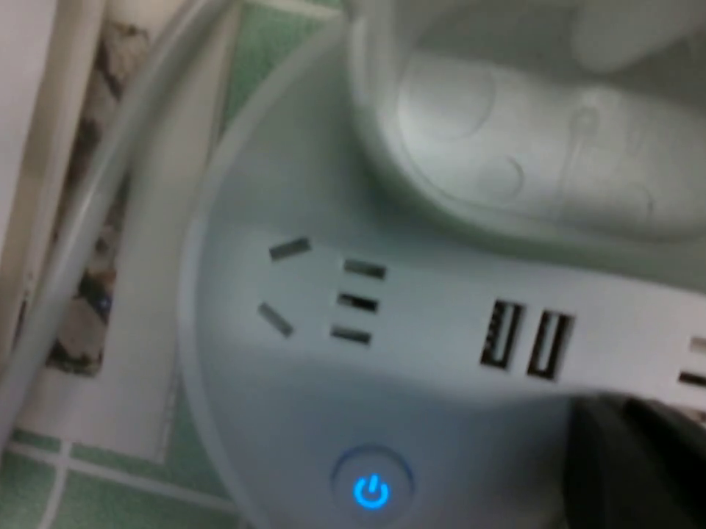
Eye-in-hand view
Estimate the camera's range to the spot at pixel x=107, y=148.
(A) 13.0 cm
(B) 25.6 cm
(A)

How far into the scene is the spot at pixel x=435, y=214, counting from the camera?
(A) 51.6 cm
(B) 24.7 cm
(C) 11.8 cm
(C)

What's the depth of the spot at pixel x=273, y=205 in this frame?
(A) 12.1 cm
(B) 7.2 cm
(A)

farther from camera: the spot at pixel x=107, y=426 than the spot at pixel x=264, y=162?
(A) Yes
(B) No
(A)

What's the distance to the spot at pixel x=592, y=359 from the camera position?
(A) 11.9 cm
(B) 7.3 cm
(A)

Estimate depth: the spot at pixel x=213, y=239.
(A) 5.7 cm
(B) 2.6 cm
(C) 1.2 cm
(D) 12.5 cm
(D)

